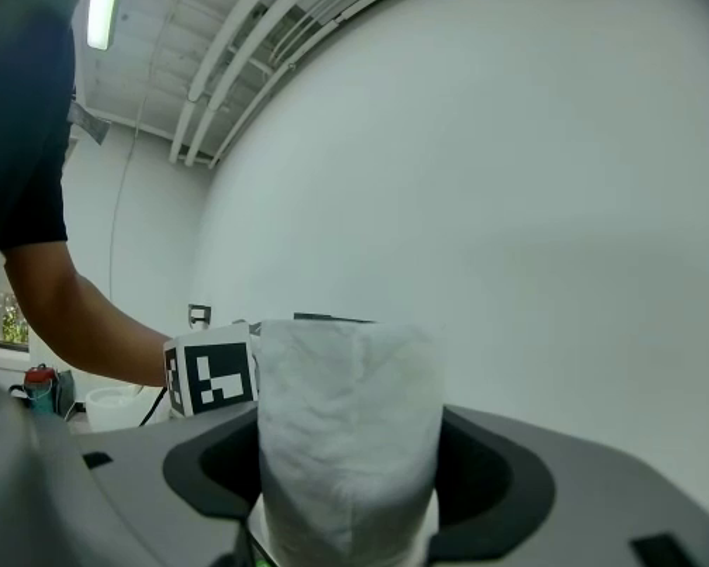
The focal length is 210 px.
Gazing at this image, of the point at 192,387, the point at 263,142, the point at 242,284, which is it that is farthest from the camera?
the point at 263,142

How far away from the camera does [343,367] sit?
0.229 ft

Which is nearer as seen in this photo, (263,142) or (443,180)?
(443,180)

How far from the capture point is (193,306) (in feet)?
3.31

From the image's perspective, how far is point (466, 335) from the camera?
0.25 metres

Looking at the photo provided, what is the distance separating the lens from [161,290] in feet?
5.12

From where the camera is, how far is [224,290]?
0.89 meters

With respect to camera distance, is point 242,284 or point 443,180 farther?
point 242,284

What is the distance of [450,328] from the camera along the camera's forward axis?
0.26 m

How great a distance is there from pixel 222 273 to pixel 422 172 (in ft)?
3.26

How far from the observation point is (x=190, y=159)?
5.430ft

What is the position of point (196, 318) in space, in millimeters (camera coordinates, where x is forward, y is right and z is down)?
(998, -871, 183)

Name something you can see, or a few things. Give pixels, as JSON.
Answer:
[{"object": "new roll", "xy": [349, 418]}]

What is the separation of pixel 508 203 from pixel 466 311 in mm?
156

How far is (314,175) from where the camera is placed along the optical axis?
559 millimetres

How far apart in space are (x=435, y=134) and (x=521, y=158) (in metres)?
0.16

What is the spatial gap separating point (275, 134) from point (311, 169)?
57.1 cm

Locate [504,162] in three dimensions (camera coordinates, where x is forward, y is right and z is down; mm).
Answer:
(249, 213, -175)
